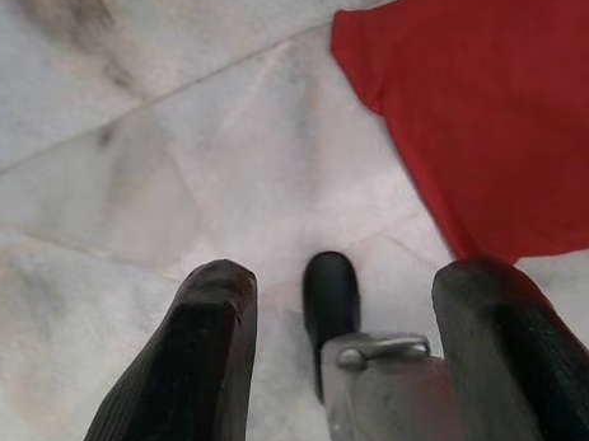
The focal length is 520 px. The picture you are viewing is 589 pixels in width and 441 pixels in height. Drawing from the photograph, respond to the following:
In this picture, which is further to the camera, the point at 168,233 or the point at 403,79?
the point at 168,233

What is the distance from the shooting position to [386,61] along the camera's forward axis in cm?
55.5

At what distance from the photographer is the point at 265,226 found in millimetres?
637

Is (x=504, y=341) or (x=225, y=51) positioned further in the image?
(x=225, y=51)

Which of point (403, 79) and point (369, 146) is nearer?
point (403, 79)

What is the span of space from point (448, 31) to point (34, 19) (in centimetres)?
49.9

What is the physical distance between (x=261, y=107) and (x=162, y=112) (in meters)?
0.122

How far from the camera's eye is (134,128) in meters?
0.646

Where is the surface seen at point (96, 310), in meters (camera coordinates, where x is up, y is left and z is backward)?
(-0.113, 0.246, -0.642)

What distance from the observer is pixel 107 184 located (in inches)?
25.39

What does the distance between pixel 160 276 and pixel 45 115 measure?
24.5cm

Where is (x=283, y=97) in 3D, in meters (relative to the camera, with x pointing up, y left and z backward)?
(0.150, 0.014, -0.641)

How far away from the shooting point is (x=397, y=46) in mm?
530

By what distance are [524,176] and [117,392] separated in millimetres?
471

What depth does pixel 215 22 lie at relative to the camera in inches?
25.46

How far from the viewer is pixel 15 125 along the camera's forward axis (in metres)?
0.652

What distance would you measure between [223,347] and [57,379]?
669 millimetres

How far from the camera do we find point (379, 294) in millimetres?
628

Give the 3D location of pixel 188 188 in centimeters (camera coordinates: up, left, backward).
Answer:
(3.8, 12.9, -64.2)

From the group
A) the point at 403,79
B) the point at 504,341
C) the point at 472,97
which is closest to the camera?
the point at 504,341

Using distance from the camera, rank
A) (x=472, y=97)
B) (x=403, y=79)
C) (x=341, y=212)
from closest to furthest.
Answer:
1. (x=472, y=97)
2. (x=403, y=79)
3. (x=341, y=212)

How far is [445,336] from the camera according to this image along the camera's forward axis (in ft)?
0.310

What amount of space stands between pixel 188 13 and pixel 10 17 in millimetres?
220
